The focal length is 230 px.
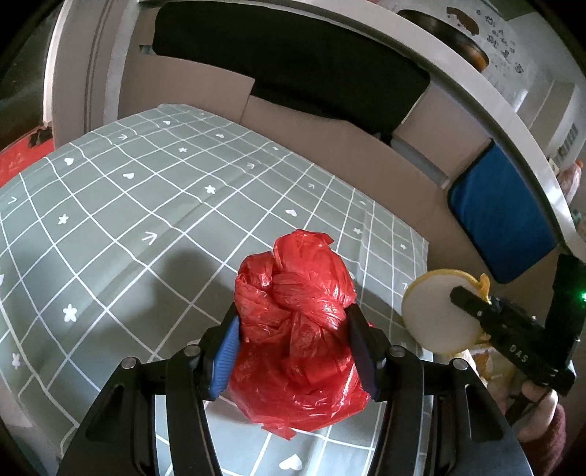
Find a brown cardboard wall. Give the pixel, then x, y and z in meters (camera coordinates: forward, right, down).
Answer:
(330,139), at (0.388, 0.068, -0.203)

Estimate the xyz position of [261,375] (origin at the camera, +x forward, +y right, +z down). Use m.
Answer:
(0.092, -0.015, 0.060)

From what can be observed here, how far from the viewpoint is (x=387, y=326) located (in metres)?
0.22

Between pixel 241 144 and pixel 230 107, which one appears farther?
pixel 230 107

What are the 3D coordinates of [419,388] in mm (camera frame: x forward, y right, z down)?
(53, 40, 45)

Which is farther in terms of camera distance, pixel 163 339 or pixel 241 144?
pixel 241 144

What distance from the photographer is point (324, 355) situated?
9.3cm

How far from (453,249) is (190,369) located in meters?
0.54

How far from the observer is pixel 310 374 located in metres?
0.09

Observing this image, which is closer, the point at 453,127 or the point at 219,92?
the point at 453,127

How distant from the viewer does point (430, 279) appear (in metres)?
0.19

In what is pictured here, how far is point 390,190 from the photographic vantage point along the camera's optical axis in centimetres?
40.9

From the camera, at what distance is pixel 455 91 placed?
24.9 centimetres

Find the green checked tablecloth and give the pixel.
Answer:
[128, 227]

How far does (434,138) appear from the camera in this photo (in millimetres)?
316

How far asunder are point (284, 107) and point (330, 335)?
41.7cm

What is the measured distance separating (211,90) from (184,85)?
0.09 meters

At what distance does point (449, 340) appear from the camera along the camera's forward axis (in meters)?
0.19

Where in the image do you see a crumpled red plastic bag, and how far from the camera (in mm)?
(297, 326), 96 mm

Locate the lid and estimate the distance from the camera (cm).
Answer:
(438, 315), 19.4 cm

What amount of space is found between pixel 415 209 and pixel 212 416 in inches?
18.41

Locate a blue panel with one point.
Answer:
(502, 220)
